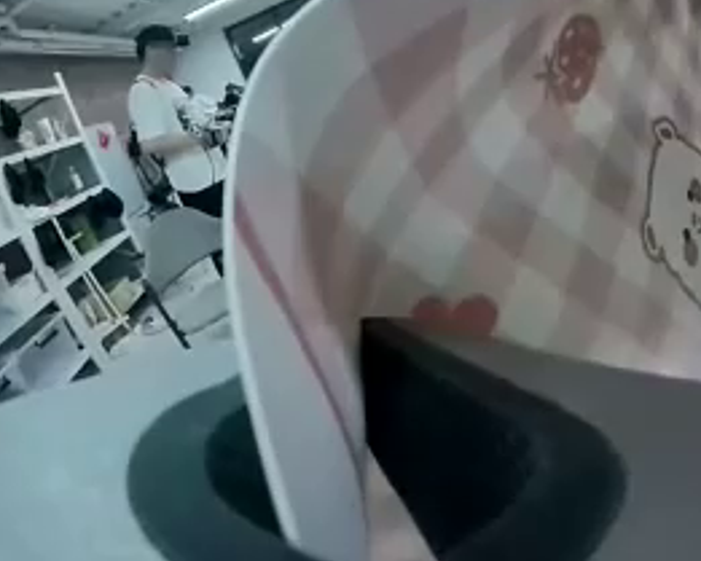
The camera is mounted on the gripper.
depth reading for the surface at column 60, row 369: 7.2 ft.
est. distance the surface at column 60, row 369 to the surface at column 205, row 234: 4.3 ft.
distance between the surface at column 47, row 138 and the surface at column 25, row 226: 2.7 ft.
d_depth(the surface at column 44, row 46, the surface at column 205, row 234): 3.3 ft.
